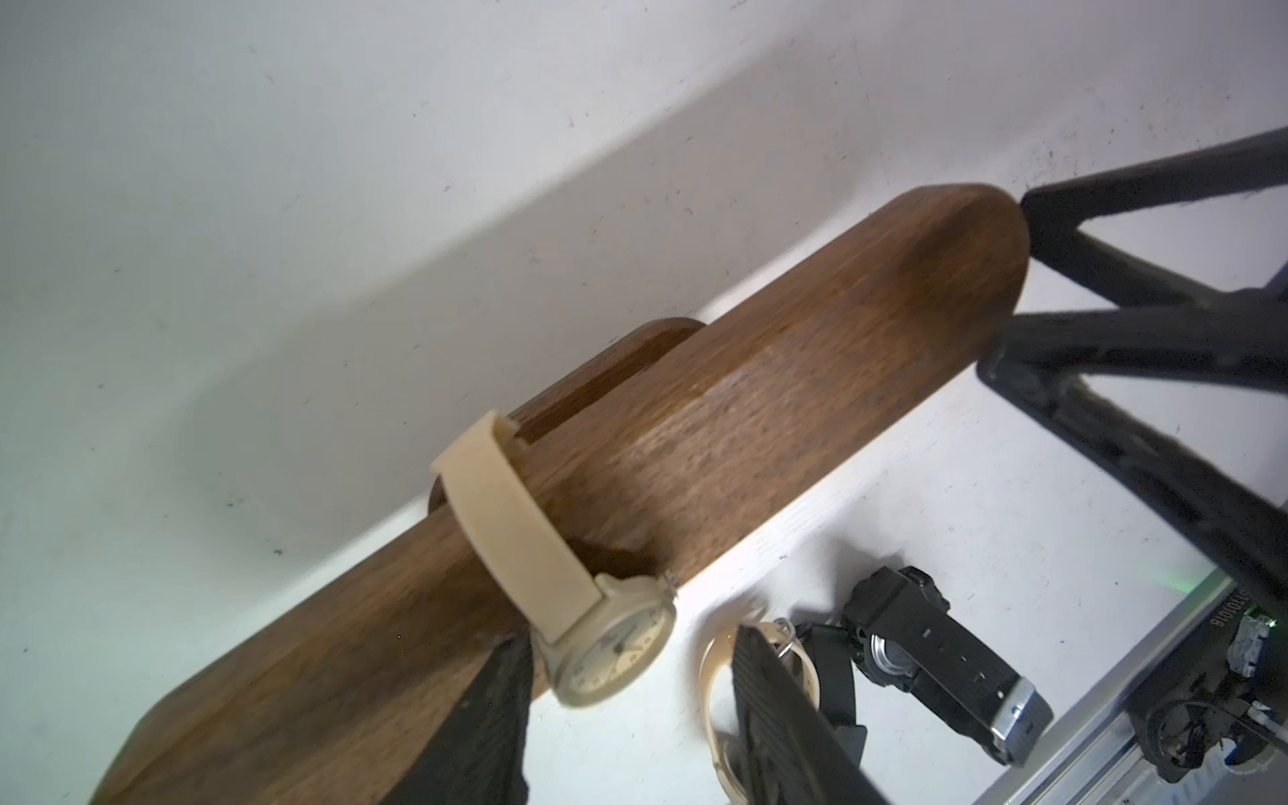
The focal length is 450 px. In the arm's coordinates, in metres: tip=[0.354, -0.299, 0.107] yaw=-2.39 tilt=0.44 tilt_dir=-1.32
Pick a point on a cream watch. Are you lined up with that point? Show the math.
Cream watch: at (601, 622)
Spot straight below the gripper: (636, 649)
Offset right in the image ≈ -0.007 m
Offset up in the image ≈ 0.010 m
Image right, in the arm's axes = (cos(yaw), sin(yaw)) = (cos(-2.39), sin(-2.39)) = (-0.731, -0.683)
Image up, in the arm's axes = (-sin(yaw), cos(yaw)) = (0.683, -0.731)
Move = offset right × image right + offset up × image up = -0.007 × (-0.731, -0.683) + 0.010 × (0.683, -0.731) = (0.012, -0.003) m
New position = tip + move = (0.354, -0.299) + (0.012, -0.003) = (0.366, -0.302) m
Distance to move = √(0.012² + (-0.003)²) = 0.012 m
Lined up (within 0.02 m)? 0.012 < 0.02, so yes
